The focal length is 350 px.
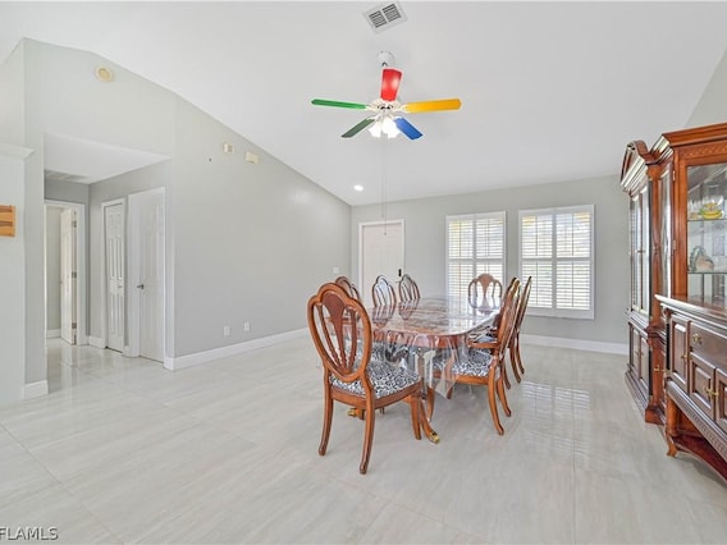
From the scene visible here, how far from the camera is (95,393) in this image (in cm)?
332

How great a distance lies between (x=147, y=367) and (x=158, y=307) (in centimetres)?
72

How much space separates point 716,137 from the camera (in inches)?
79.1

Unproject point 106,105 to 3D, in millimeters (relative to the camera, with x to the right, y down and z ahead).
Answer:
(-2591, -1691, 3624)

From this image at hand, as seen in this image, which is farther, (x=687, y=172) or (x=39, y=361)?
(x=39, y=361)

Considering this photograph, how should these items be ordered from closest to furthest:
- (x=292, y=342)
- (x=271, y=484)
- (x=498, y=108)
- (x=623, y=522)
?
(x=623, y=522) < (x=271, y=484) < (x=498, y=108) < (x=292, y=342)

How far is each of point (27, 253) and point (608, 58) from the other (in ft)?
16.8

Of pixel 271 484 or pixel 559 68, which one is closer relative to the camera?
pixel 271 484

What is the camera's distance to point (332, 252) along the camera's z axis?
6.42m

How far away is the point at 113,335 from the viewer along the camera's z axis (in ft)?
16.3

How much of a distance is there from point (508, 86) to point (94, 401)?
4.62 meters

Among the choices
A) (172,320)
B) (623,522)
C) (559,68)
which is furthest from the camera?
(172,320)

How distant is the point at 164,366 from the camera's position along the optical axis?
4.18 meters

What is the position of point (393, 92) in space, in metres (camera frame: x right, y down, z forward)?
(0.22, -1.31, 2.53)

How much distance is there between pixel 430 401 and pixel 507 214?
11.9ft

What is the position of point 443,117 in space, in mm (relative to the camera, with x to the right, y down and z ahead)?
(868, -1676, 3720)

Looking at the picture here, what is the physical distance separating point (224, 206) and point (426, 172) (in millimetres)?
2826

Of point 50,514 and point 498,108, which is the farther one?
point 498,108

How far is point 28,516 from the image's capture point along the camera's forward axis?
5.60ft

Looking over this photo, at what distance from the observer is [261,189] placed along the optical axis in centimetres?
506

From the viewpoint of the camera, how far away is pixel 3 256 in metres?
3.08

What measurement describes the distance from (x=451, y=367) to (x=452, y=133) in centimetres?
277

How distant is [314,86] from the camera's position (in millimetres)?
3539
